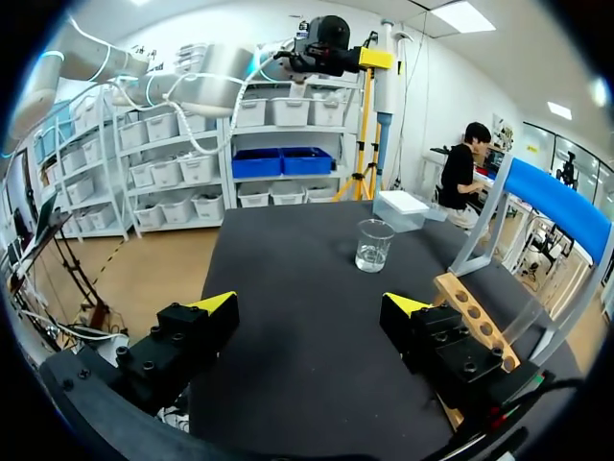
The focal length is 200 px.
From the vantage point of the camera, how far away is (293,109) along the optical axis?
54.48 inches

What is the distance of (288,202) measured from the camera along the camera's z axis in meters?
1.847

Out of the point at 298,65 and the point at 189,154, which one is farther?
the point at 189,154

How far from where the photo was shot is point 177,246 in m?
1.616

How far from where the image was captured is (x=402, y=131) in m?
2.189

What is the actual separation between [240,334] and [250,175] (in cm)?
152.7

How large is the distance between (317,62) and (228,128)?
4.814 feet

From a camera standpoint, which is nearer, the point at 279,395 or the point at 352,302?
the point at 279,395

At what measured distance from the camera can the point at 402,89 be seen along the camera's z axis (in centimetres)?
193.1

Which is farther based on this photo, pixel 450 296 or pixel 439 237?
pixel 439 237

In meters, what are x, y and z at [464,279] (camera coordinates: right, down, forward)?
(0.326, 0.116, 0.327)

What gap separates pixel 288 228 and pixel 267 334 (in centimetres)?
28.9

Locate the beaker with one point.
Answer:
(373, 245)

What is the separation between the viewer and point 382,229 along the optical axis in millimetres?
353

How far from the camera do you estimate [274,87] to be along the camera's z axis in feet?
5.345

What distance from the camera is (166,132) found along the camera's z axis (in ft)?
4.321

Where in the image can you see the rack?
[475,322]

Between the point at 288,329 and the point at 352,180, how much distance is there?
164.4cm

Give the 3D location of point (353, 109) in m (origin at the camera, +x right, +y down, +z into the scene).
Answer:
(0.448, -1.211, 1.874)
